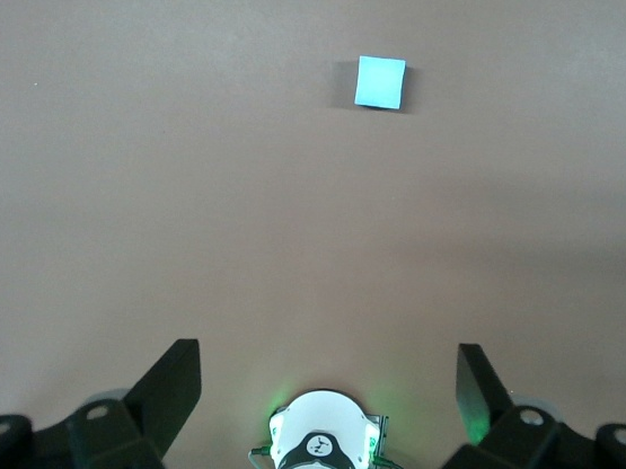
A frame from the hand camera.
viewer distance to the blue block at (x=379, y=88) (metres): 0.56
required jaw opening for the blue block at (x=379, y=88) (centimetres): 6
